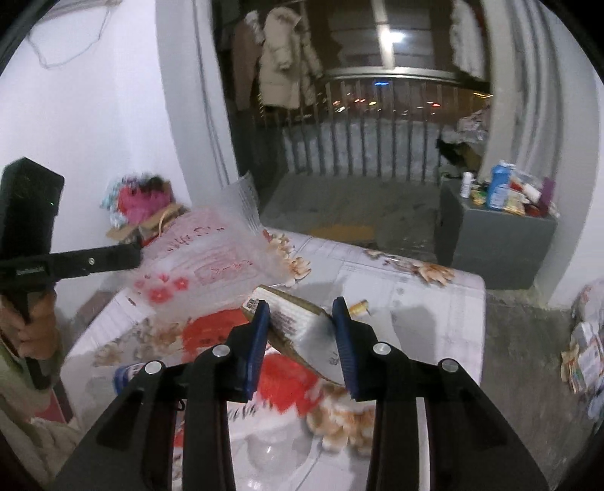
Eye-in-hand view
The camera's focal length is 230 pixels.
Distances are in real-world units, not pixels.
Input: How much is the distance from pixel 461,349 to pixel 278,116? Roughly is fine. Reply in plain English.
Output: The 3D distance between pixel 461,349 and pixel 278,116 comes to 250 centimeters.
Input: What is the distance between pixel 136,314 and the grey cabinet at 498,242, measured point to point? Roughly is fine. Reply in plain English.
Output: The distance of pixel 136,314 from the grey cabinet at 498,242 is about 118 centimeters.
